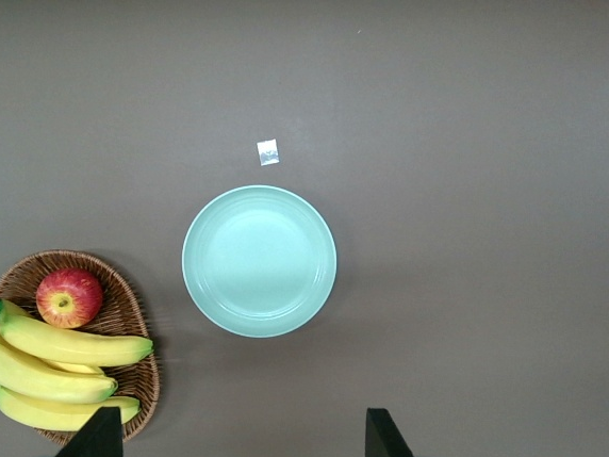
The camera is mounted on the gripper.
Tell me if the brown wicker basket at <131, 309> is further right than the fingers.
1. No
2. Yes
1
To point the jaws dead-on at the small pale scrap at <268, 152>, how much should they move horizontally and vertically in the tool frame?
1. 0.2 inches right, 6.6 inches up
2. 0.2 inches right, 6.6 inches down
1
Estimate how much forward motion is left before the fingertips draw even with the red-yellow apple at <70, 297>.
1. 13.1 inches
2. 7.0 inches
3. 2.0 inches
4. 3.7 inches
1
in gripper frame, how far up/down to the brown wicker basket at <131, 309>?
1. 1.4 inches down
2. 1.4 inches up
1
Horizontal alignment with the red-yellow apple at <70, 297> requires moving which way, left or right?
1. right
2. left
2
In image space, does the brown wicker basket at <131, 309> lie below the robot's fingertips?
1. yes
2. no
2
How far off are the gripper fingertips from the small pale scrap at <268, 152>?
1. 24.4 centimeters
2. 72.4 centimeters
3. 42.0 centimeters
3
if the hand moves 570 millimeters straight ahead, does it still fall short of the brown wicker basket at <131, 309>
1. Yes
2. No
2
